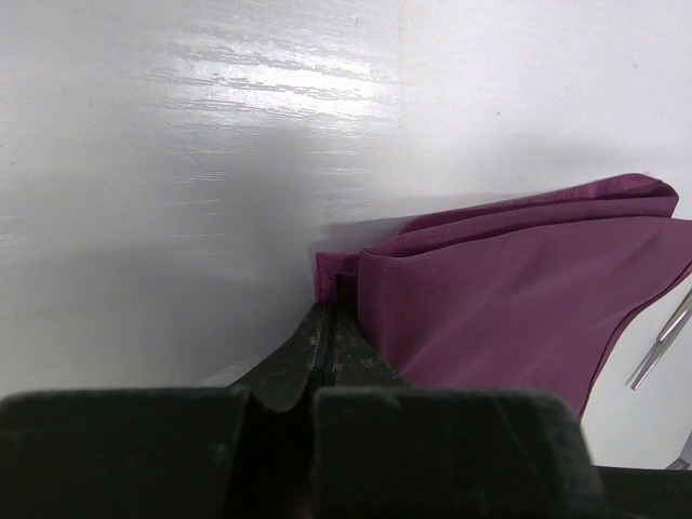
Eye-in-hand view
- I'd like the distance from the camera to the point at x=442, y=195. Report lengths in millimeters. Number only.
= 163
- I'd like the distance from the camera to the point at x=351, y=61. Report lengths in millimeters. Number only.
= 124
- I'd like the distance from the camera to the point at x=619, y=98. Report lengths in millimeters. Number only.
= 203
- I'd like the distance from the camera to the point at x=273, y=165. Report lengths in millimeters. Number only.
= 122
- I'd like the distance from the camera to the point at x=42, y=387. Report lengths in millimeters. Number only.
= 111
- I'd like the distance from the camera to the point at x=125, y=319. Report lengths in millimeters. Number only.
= 116
